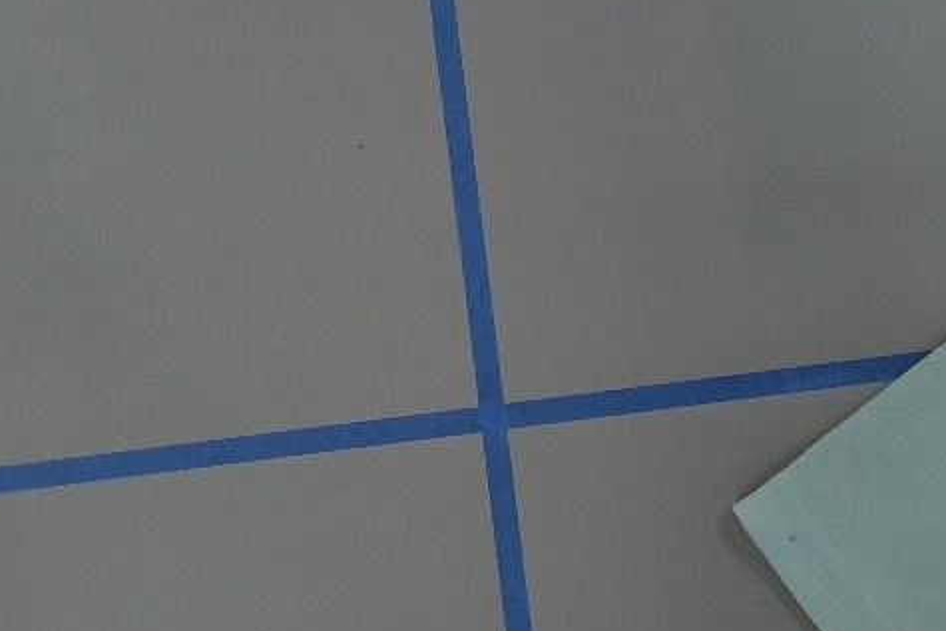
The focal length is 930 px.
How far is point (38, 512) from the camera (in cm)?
35.5
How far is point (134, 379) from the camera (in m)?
0.36
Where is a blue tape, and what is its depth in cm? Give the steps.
Position in the image: (614, 403)
Edges: (509, 415), (912, 365)
Span in pixels = sqrt((912 - 509)^2 + (415 - 365)^2) = 406 px
True span ≈ 16.1 cm
Depth = focal length * true span / span in pixels = 930 * 16.1 / 406 = 36.9 cm
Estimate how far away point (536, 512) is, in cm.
36.0
